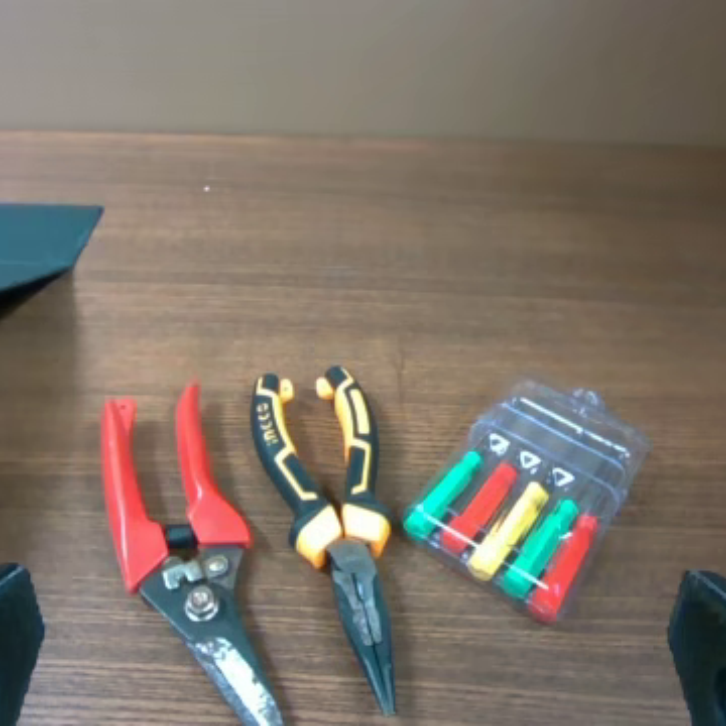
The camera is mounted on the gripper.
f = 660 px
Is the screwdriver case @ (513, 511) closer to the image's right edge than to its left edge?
yes
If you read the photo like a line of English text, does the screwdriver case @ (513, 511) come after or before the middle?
after
